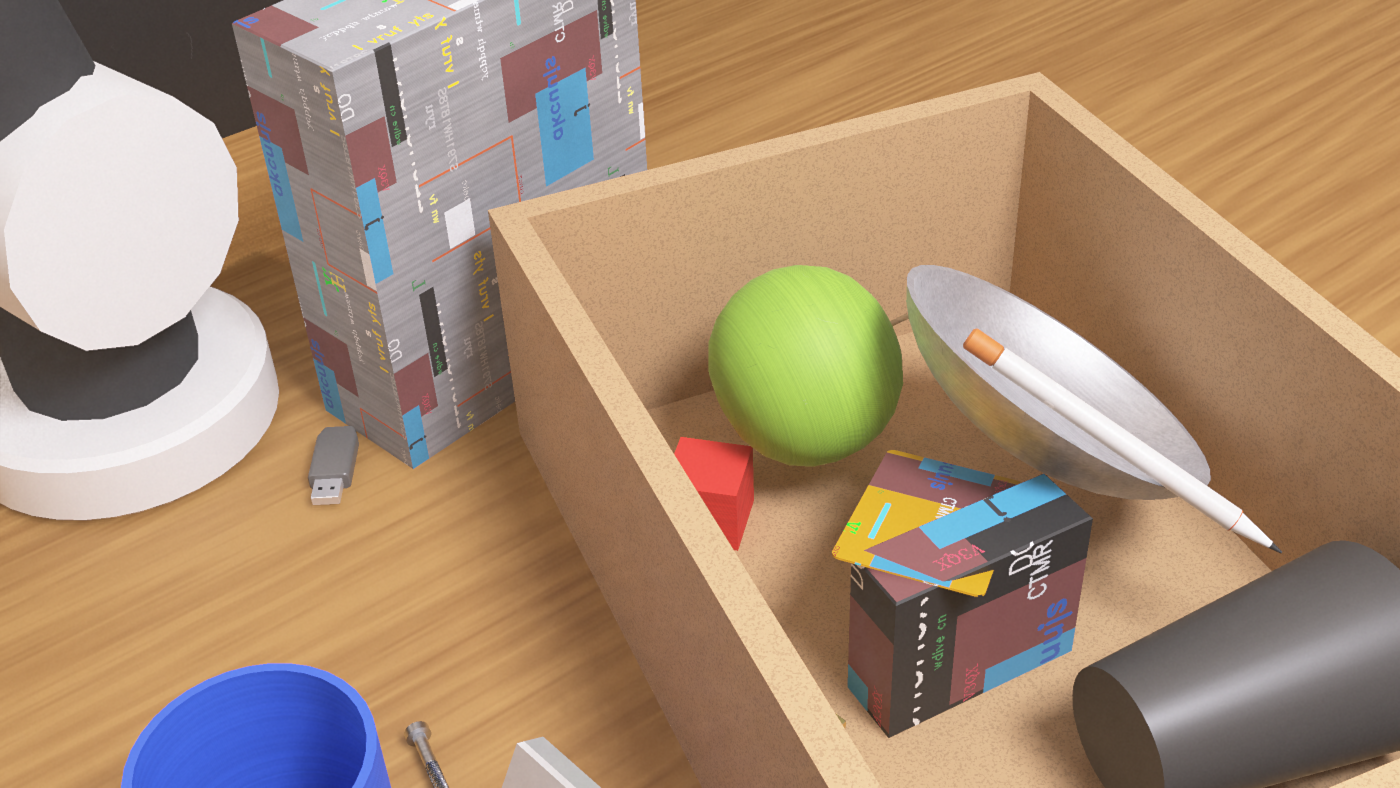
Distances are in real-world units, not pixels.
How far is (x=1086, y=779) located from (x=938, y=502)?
111 millimetres

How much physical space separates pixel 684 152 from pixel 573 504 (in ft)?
1.053

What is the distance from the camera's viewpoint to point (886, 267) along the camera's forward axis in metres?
0.741

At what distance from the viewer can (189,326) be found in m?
0.714

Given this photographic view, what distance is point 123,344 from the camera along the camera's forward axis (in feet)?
2.149

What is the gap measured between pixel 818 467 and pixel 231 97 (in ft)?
1.488

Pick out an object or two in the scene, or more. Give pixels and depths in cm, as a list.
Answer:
- plug (332, 464): 70.4 cm
- box (961, 634): 56.8 cm

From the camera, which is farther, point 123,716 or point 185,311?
point 185,311

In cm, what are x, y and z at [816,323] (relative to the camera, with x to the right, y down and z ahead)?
(4.5, -2.7, 62.0)

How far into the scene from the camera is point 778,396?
0.621 m

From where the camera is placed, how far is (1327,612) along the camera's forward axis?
529 millimetres

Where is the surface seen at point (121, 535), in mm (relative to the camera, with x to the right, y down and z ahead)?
(-248, 61, 687)

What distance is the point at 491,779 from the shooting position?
1.904 feet

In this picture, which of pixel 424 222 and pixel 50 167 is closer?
pixel 50 167

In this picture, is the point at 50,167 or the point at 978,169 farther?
the point at 978,169

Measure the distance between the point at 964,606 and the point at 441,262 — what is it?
0.264 metres

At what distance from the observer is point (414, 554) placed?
67.2 cm

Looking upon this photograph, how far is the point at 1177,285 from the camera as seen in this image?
648mm
